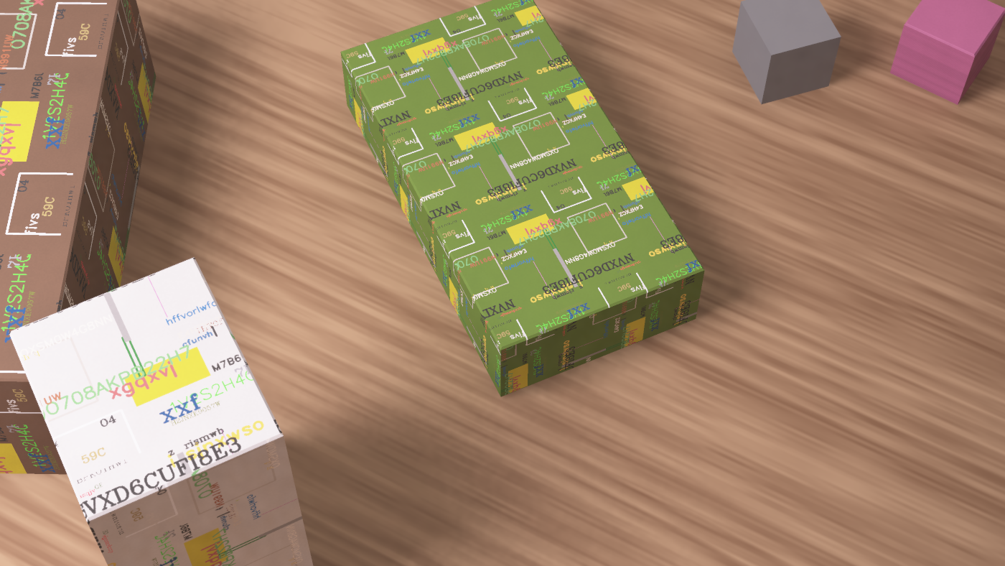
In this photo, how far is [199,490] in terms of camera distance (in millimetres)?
518

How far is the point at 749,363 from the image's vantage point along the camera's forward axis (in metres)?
0.686

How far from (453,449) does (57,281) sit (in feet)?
0.547

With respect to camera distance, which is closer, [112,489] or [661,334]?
[112,489]

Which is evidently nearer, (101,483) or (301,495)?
(101,483)

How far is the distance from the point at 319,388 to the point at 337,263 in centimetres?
6.2

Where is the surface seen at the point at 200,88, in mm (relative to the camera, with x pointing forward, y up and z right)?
(767, 89, -139)

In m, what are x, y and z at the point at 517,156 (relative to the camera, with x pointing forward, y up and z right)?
(0.697, 0.053, 0.006)

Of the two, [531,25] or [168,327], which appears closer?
[168,327]

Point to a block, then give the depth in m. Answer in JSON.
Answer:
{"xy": [785, 47], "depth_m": 0.736}

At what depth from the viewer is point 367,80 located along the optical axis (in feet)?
2.363

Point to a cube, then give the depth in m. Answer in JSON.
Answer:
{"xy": [947, 44], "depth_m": 0.738}

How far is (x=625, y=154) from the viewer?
698 millimetres

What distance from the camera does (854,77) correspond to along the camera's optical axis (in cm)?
77.1

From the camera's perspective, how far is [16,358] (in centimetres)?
60.1

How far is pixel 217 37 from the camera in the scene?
2.573 feet

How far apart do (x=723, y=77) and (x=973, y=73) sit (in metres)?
0.113

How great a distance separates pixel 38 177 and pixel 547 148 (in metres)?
0.206

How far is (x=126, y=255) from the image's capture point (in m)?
0.716
